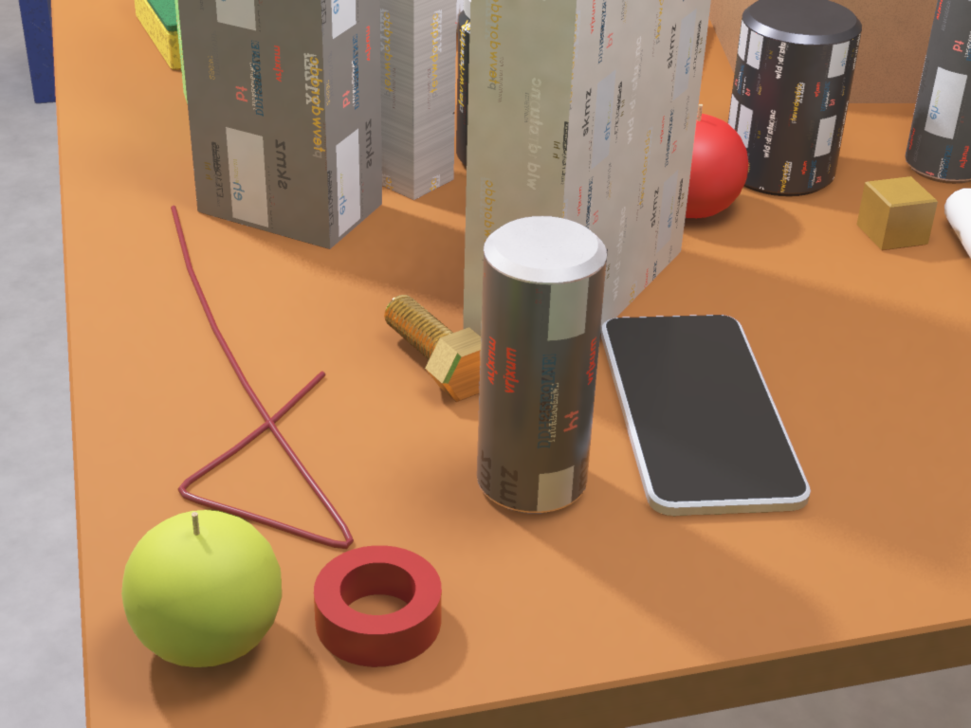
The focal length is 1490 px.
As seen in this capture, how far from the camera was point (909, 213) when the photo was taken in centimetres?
89.7

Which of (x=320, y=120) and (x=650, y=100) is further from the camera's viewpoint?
(x=320, y=120)

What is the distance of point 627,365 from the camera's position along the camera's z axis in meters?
0.786

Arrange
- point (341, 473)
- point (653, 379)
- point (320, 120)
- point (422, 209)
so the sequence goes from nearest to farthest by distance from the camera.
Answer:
point (341, 473)
point (653, 379)
point (320, 120)
point (422, 209)

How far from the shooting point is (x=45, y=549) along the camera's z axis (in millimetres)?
2005

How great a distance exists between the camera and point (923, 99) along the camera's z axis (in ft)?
3.171

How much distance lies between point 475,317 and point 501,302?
0.503ft

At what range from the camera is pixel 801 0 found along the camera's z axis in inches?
37.24

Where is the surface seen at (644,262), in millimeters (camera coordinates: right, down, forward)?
(90, -58, 849)

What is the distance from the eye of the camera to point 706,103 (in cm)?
107.4

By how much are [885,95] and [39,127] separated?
2312 mm

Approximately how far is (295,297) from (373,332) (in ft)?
0.188

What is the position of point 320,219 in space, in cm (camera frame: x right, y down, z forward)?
(-9.7, -8.6, 88.1)

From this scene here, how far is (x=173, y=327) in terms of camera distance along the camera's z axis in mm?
818

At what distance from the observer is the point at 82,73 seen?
1.087 m

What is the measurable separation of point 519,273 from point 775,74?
362mm

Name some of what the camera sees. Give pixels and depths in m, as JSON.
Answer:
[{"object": "cube", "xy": [896, 213], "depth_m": 0.894}, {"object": "phone", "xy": [701, 417], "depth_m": 0.750}]

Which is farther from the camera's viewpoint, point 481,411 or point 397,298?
point 397,298
